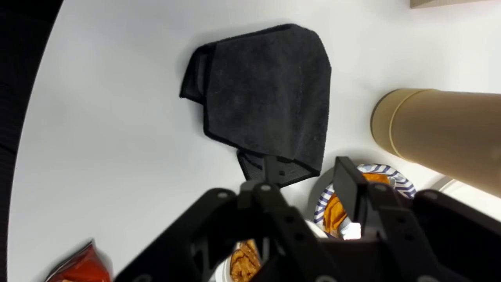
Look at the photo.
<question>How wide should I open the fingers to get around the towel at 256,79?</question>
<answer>roughly 16.5 centimeters</answer>
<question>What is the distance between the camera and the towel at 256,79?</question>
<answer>roughly 34.5 centimeters</answer>
